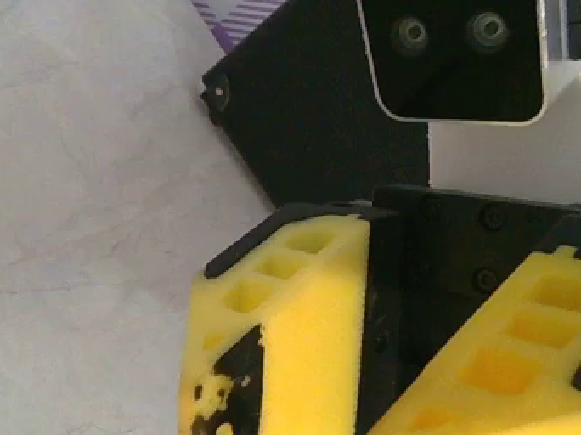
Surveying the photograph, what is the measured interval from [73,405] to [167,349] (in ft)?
0.275

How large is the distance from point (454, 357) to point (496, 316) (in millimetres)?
12

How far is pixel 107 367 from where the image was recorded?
378mm

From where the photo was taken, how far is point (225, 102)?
23.14 inches

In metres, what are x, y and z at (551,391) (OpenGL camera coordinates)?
(0.037, -0.025, -0.096)

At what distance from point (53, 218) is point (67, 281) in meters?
0.043

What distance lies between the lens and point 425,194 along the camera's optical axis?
6.49 inches

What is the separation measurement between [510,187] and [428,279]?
0.030 metres

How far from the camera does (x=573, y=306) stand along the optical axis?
0.387 ft

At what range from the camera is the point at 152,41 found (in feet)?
1.990

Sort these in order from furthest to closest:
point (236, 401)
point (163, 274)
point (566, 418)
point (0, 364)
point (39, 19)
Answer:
point (39, 19), point (163, 274), point (0, 364), point (236, 401), point (566, 418)

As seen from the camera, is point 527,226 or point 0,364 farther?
point 0,364

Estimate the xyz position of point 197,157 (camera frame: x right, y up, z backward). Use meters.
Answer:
(-0.079, 0.051, -0.564)

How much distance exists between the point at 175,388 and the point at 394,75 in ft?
0.992

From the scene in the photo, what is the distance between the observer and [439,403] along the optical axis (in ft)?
0.319

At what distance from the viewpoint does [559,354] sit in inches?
4.05

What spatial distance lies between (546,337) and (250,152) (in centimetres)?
49.4

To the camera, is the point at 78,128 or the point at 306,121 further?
the point at 306,121

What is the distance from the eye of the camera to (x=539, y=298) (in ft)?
0.396

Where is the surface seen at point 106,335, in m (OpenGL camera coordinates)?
(-0.110, -0.070, -0.390)

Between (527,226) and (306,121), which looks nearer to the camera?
(527,226)

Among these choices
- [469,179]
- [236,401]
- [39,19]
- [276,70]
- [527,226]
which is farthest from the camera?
[276,70]

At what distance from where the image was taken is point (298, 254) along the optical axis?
14.5cm
